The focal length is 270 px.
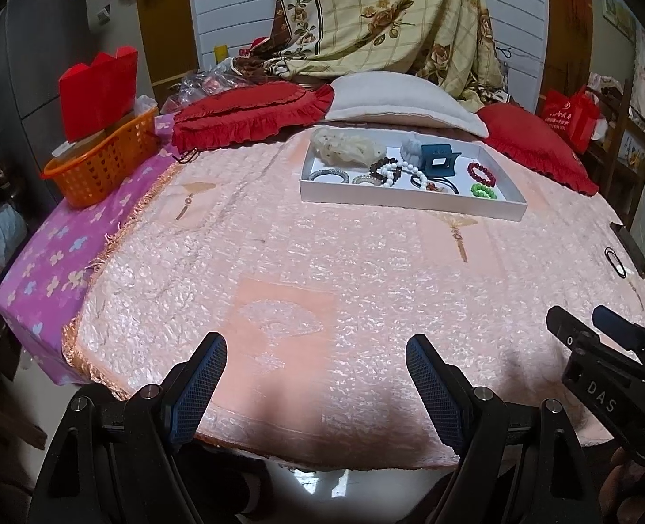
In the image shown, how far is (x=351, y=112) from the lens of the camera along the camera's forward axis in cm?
52.8

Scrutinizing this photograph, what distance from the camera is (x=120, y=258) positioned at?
11.49 inches

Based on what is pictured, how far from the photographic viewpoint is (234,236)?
1.024 feet

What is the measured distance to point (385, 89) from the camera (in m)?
0.516

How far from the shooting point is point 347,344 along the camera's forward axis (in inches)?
8.53

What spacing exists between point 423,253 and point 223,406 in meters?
0.247

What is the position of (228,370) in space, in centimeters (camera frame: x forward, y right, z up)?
(19.9, -7.7, -8.8)

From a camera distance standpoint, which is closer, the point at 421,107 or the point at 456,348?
the point at 456,348

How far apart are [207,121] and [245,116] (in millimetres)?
90

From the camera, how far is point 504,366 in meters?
0.191

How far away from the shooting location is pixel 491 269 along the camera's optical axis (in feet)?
0.880

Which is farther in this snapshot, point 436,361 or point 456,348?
point 456,348

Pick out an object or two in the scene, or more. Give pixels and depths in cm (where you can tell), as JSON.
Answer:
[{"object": "white bead bracelet", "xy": [407, 166]}, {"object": "cream scrunchie", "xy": [345, 147], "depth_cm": 39.4}, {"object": "green bead bracelet", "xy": [483, 191]}]

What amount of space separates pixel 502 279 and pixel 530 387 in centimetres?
12.6

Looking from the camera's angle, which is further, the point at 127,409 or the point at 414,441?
the point at 414,441

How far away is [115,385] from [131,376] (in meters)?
0.024

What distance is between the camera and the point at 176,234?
1.045 feet

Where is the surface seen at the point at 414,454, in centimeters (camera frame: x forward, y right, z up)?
(15.2, 6.7, -13.8)
